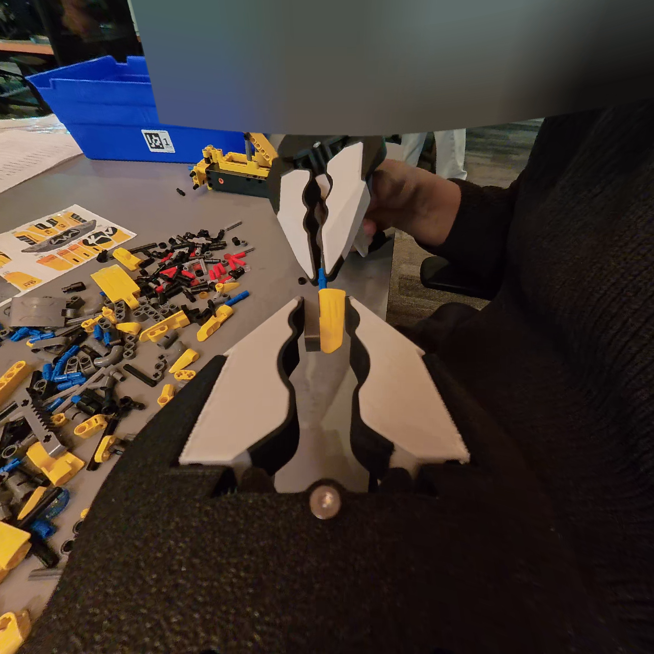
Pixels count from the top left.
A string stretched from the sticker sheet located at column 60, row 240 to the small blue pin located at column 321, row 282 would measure 34.4 cm.
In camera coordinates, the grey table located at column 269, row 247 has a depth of 31.3 cm.
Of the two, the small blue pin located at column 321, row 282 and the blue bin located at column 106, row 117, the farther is the blue bin.
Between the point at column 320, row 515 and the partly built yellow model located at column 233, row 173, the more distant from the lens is the partly built yellow model located at column 233, row 173.
